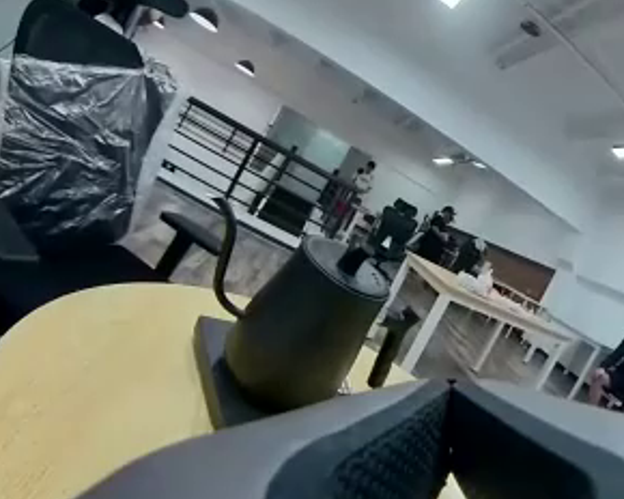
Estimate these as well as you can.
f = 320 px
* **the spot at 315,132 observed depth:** 577.2 centimetres
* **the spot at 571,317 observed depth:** 410.1 centimetres
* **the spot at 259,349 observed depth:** 34.1 centimetres
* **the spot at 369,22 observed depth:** 362.5 centimetres
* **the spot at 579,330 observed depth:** 387.9 centimetres
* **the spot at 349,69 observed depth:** 373.9 centimetres
